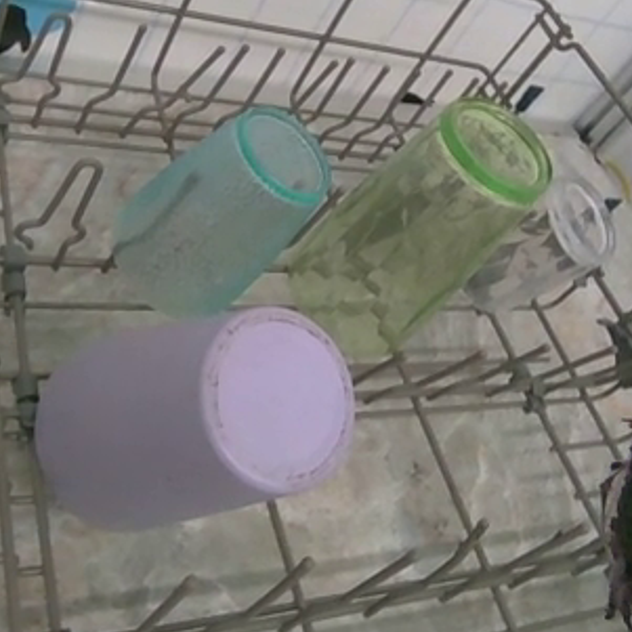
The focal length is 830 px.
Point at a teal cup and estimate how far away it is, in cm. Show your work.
Pixel: (219, 213)
Opposite edges: (135, 295), (303, 127)
Size in pixels = √((303 - 135)² + (295 - 127)²) = 238 px
Physical size ≈ 11.8 cm
Depth = focal length · physical size / size in pixels = 830 · 11.8 / 238 = 41.2 cm
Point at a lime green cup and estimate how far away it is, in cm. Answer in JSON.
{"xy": [429, 202], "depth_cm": 39.1}
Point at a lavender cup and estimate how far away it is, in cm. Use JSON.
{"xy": [198, 425], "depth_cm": 25.7}
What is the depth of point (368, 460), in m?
0.46
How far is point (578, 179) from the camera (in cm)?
49.2
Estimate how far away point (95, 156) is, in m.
0.55
